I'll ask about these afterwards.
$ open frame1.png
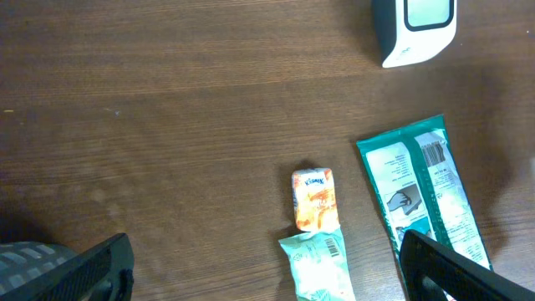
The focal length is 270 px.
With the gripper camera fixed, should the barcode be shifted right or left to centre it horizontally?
left
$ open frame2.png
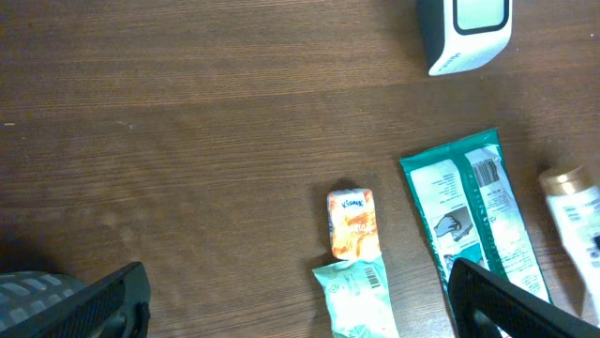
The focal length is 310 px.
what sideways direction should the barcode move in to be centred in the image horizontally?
left
